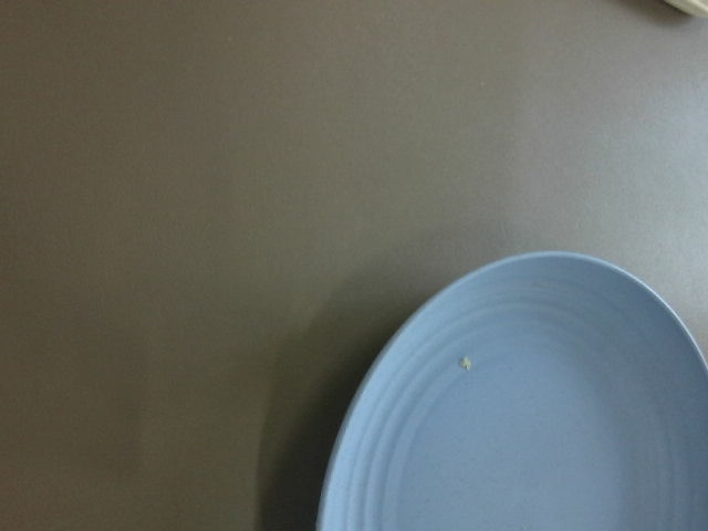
Q: Am I right that the surface at column 160, row 96 is closer to the camera than the surface at column 33, row 475, or not? Reply YES or NO.
A: NO
Q: What is the depth value of the surface at column 242, row 159 in millimetres? Number only.
A: 202
Q: Where along the depth axis is the surface at column 475, row 276, counting from the camera in millimetres? Number only.
A: 204
Q: The surface at column 240, row 267 or the surface at column 664, row 491, which one's closer?
A: surface at column 240, row 267
